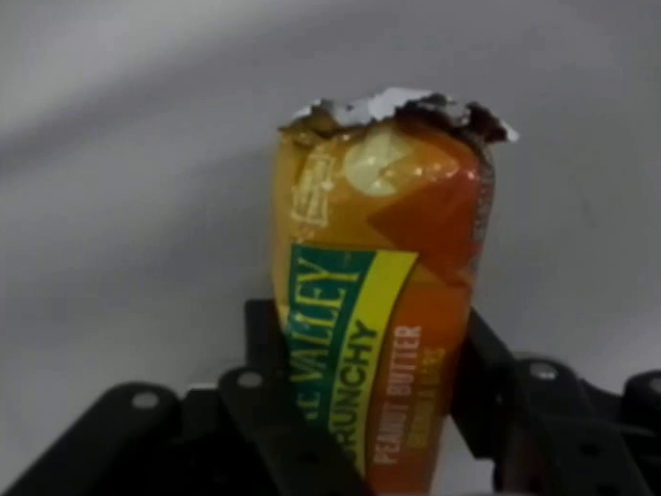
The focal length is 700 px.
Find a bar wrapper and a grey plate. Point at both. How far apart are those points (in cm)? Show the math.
Bar wrapper: pixel (382, 162), depth ≈ 12.6 cm
Grey plate: pixel (99, 59), depth ≈ 17.6 cm
Offset across the image ≈ 6.8 cm
Depth offset = 17.6 − 12.6 = 5.0 cm
Total distance = √(offset across the image² + depth offset²) = √(6.8² + 5.0²) = 8.4 cm
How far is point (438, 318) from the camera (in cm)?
13.7
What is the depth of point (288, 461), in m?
0.095
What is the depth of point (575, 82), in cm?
16.7
